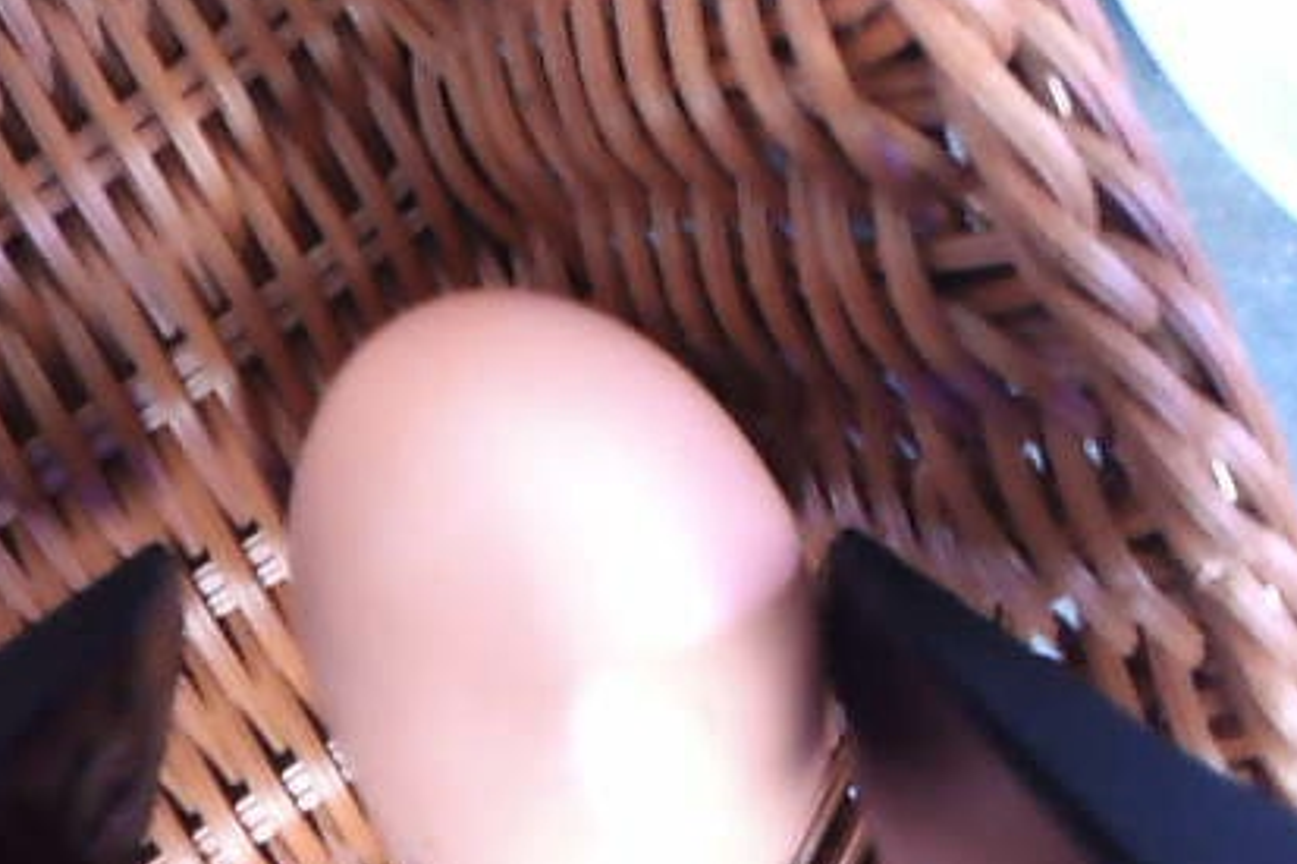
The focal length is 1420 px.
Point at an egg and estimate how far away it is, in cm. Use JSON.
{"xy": [557, 623], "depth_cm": 11.0}
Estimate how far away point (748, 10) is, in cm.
10.6
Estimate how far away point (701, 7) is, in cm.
11.0
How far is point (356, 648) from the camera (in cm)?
11.7
